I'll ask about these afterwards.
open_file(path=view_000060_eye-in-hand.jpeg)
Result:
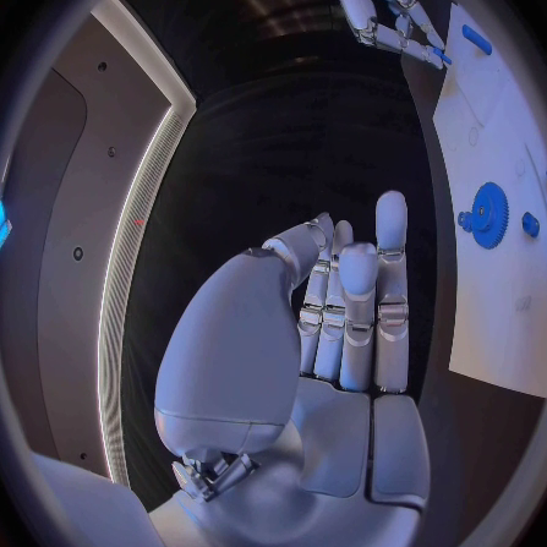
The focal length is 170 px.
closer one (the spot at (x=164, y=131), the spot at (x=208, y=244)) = spot at (x=208, y=244)
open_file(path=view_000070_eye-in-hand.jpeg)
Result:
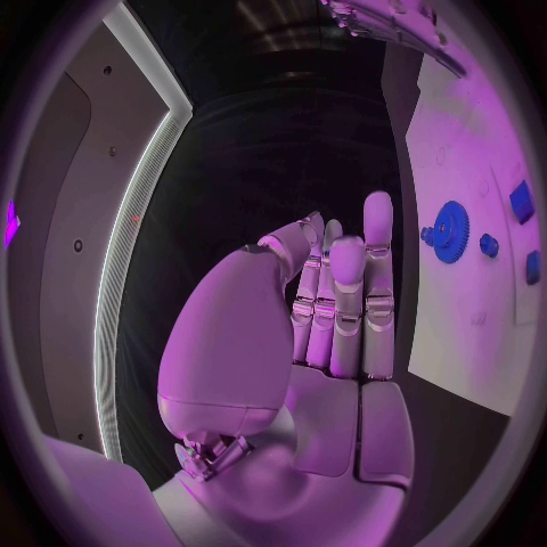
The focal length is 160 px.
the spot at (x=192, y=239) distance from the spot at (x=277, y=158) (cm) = 59.0
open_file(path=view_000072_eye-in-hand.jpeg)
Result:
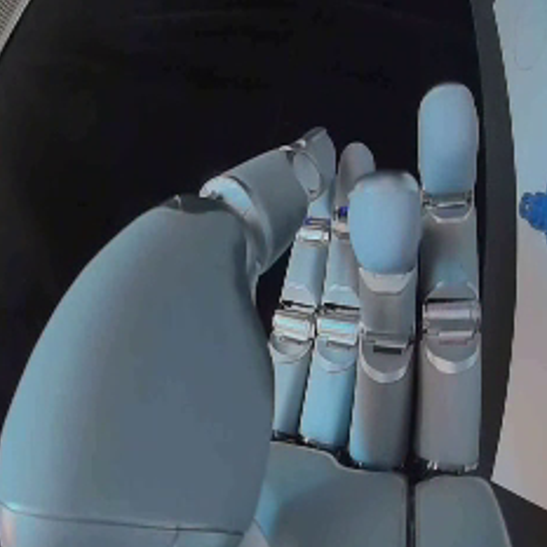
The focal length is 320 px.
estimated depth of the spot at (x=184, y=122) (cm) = 70.9
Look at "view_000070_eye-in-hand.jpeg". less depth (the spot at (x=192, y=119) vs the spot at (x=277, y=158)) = spot at (x=277, y=158)
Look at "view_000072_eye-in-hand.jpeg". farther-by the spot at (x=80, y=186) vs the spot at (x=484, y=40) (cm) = 43.4
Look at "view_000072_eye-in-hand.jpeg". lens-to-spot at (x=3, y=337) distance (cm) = 68.6
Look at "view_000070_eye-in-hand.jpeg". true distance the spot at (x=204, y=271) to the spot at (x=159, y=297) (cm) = 40.1
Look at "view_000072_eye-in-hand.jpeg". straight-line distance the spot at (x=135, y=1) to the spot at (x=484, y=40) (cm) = 101.6
